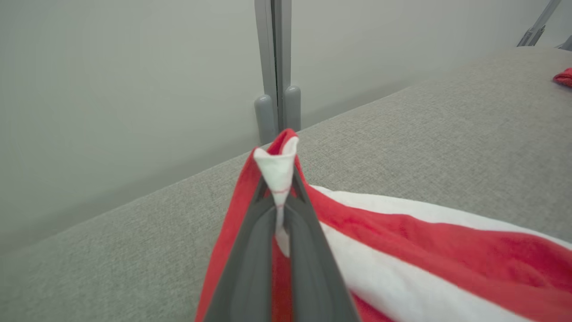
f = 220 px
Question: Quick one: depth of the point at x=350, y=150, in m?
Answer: Roughly 0.195 m from the viewpoint.

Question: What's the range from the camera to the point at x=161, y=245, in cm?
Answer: 14.9 cm, roughly.

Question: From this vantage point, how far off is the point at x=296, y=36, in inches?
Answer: That's 15.9 in.

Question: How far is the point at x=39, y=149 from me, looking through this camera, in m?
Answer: 0.335 m, roughly.

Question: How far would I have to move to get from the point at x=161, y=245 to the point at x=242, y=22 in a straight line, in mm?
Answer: approx 336 mm

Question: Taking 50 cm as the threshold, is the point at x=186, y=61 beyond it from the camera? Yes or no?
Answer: No.

